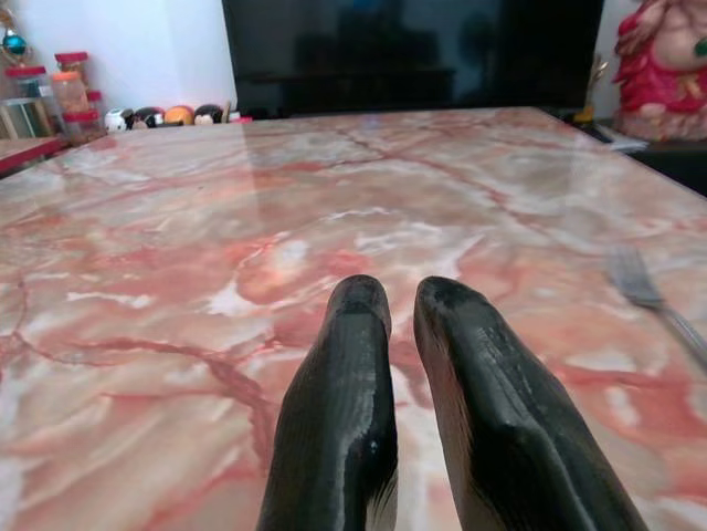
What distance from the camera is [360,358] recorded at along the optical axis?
6.6 cm

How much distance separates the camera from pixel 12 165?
0.804m

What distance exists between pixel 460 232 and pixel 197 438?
0.873 feet

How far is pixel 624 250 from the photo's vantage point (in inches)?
13.37

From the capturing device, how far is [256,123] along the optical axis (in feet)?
2.922

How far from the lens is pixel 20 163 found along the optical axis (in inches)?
32.36

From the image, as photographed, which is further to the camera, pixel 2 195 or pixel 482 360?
pixel 2 195

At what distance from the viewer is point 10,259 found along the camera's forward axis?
40.8cm

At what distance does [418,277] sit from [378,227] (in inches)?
3.74

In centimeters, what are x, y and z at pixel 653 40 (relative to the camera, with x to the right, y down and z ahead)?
(79.3, -58.5, 116.1)

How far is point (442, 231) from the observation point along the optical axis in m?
0.392

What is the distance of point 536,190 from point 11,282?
493 mm

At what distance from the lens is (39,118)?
1327 mm

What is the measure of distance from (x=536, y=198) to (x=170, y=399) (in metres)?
0.374

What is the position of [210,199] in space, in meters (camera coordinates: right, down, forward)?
(-0.163, -0.072, 0.509)

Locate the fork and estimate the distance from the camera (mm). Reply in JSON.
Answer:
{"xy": [652, 300], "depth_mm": 281}

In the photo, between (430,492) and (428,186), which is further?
(428,186)

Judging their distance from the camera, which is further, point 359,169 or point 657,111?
point 657,111
